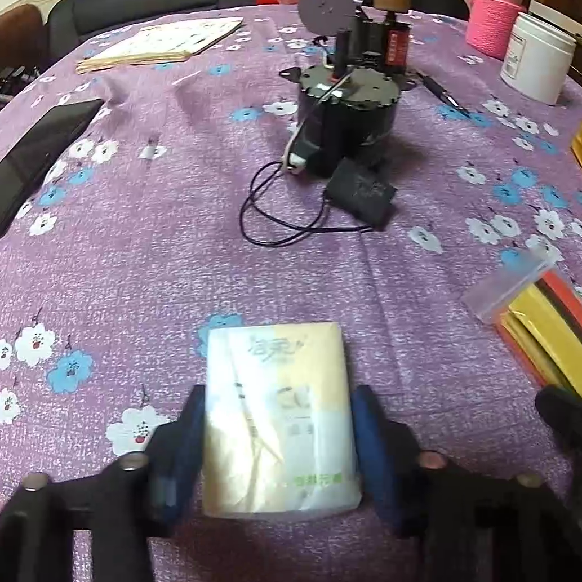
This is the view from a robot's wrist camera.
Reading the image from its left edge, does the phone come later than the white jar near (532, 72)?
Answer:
no
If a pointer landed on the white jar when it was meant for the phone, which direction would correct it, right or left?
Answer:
left
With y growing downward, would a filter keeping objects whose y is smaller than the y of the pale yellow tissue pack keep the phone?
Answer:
yes
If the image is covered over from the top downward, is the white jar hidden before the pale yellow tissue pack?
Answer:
yes
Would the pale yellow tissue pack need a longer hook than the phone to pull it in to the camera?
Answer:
no
